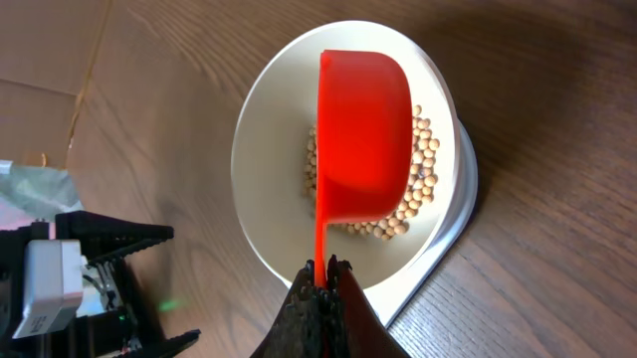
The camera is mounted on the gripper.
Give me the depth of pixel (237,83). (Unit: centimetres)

41.6 cm.

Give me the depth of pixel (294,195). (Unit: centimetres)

27.3 cm.

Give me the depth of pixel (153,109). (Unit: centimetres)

55.4 cm.

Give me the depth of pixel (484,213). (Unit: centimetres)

23.3 cm.

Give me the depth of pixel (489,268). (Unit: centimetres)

22.9 cm.

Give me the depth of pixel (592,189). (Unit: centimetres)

19.7 cm.

